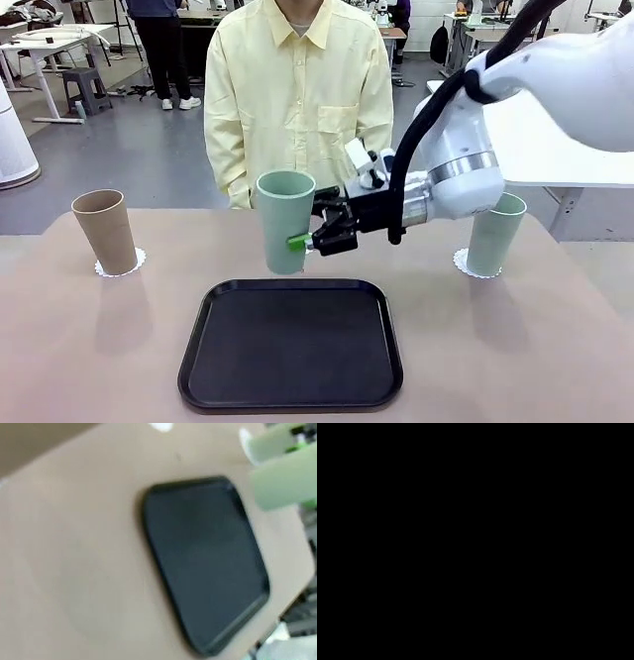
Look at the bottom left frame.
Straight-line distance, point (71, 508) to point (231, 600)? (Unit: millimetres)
Just about 327 millimetres.

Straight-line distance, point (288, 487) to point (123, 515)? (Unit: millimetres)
Just about 244 millimetres.

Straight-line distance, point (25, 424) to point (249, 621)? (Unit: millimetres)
Just about 547 millimetres.

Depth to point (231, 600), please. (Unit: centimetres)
It's 69.5 centimetres away.

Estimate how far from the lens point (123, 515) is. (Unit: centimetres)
Estimated at 60.0 centimetres.

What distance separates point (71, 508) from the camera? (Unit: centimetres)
That's 51.0 centimetres.

